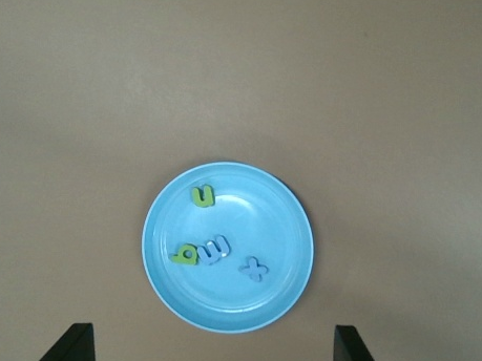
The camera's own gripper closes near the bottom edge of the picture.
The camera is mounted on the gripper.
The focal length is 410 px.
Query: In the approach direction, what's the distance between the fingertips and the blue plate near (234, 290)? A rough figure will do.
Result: I'd say 13in.
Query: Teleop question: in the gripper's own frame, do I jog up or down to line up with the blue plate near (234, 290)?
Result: Move down.
